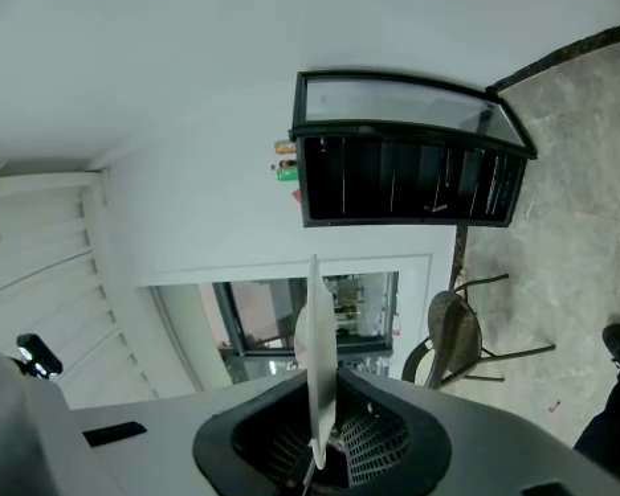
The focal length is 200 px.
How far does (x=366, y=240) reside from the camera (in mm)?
1152

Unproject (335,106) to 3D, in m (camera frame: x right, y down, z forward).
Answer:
(0.093, -0.565, 0.720)

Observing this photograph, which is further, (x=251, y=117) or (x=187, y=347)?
(x=187, y=347)

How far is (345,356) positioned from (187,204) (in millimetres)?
1702

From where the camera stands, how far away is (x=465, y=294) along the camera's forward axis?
0.769 metres

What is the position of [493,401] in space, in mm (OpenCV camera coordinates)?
(1059, 869, 686)

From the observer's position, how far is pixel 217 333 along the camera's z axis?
1661mm

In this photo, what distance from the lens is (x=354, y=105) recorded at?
0.735m

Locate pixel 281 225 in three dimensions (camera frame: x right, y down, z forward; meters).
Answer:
(-0.164, -0.131, 1.159)

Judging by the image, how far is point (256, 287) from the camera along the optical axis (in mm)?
1634

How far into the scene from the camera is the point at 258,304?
167.5 centimetres

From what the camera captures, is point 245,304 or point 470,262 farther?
point 245,304

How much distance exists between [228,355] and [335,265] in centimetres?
142.1

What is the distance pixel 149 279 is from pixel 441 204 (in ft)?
6.413

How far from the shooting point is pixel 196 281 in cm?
129.5

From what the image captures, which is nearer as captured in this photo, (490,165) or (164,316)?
(490,165)

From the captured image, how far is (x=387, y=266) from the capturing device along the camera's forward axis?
117.6 centimetres

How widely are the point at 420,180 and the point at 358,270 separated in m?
0.618

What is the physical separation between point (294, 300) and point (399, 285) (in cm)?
85.6

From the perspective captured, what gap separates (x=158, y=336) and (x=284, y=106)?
6.783 feet

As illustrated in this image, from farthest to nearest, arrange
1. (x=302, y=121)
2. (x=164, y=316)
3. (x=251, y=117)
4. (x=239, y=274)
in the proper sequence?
1. (x=164, y=316)
2. (x=239, y=274)
3. (x=251, y=117)
4. (x=302, y=121)

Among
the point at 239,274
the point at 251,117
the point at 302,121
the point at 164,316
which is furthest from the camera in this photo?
the point at 164,316

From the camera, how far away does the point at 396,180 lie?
935 mm
